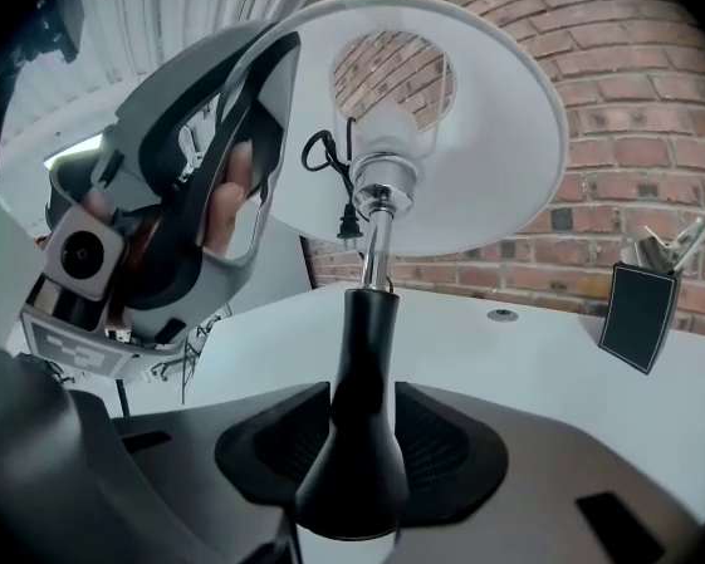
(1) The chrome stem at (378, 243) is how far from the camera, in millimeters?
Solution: about 117 mm
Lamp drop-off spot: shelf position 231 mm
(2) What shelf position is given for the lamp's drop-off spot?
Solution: The lamp's drop-off spot is at shelf position 231 mm.
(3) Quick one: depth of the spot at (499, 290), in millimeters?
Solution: about 371 mm
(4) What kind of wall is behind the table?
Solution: The wall behind the table is made of red brick.
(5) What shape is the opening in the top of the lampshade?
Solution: Round
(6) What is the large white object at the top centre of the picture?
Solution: It is a lampshade.
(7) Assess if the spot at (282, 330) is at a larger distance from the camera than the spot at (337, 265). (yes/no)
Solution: no
